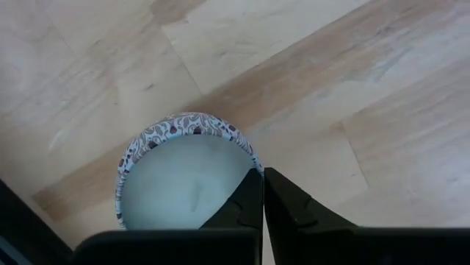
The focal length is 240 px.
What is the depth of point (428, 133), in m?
0.129
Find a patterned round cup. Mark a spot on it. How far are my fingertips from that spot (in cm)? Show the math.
Where the fingertips would meet: at (258, 176), depth ≈ 11.0 cm
Patterned round cup: at (186, 162), depth ≈ 9.5 cm
Forward = object depth − fingertip depth = 9.5 − 11.0 = -1.5 cm
Right of the fingertips ≈ -3.0 cm
Down from the fingertips ≈ -0.8 cm
Distance = √(forward² + right² + down²) = √((-1.5)² + (-3.0)² + (-0.8)²) = 3.4 cm
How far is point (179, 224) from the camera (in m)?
0.100
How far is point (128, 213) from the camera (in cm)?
9.5
